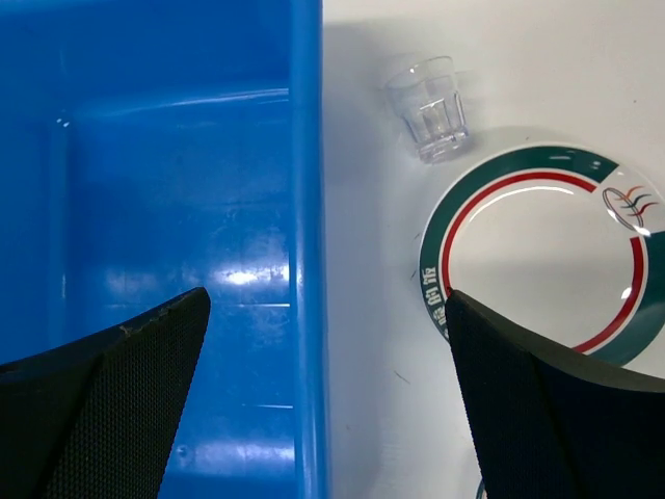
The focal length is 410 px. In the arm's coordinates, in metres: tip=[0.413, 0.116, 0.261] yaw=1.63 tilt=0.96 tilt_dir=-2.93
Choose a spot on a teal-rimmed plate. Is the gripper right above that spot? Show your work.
Teal-rimmed plate: pixel (540, 251)
Going straight down, the gripper lands at: (392, 284)
Error right in the image: about 0.132 m
Error up in the image: about 0.030 m
Image right, in the arm's axes = (cos(yaw), sin(yaw)) = (cos(1.63), sin(1.63)) = (-0.059, 0.998)
Image up, in the arm's axes = (-sin(yaw), cos(yaw)) = (-0.998, -0.059)
Move = error right * image right + error up * image up = 0.132 * (-0.059, 0.998) + 0.030 * (-0.998, -0.059) = (-0.038, 0.130) m
New position = tip + move = (0.413, 0.116) + (-0.038, 0.130) = (0.375, 0.246) m
Length of the move = sqrt((-0.038)^2 + 0.130^2) = 0.135 m
Lined up (within 0.02 m)? 0.135 >= 0.02, so no
